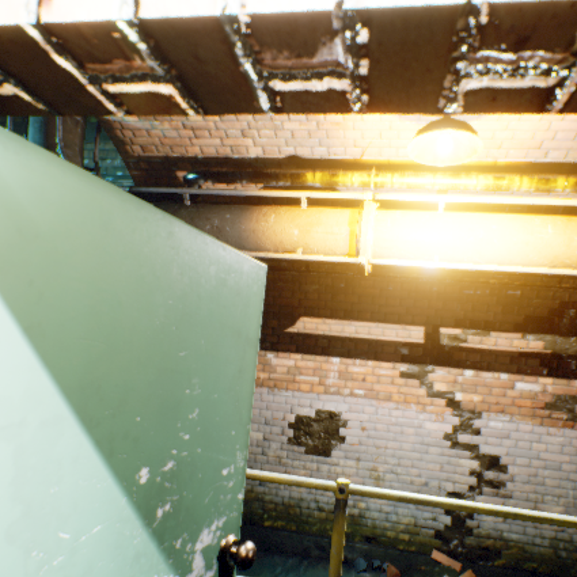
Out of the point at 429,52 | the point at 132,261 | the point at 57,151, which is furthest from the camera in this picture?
the point at 57,151

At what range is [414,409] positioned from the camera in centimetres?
481

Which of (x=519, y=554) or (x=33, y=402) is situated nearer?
(x=33, y=402)

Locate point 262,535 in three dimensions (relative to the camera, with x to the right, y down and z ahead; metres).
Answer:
(-0.30, 2.94, 4.86)

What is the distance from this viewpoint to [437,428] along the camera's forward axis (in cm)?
470

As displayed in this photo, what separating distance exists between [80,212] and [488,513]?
1.88 m

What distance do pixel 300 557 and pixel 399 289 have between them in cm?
327

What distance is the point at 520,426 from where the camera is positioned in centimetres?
454

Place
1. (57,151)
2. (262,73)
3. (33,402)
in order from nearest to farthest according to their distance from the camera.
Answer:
(262,73) → (33,402) → (57,151)

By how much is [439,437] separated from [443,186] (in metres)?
2.77

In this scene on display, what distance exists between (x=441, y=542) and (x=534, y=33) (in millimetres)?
5311

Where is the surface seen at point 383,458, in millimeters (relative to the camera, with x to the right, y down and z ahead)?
(1113, 1992, 4805)

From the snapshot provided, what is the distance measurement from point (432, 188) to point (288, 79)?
3.41m

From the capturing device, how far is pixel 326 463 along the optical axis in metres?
4.94

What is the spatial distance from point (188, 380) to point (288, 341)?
4060mm

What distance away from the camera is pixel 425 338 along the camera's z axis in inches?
191

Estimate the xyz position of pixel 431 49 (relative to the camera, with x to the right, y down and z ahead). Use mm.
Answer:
(148, -241, 471)

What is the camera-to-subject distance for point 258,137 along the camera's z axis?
4192mm

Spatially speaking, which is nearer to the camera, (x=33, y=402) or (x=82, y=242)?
(x=33, y=402)

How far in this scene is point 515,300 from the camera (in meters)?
4.57

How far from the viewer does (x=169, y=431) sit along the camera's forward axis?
1.12 metres

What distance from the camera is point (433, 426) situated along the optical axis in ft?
15.5

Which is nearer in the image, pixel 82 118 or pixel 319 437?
pixel 82 118
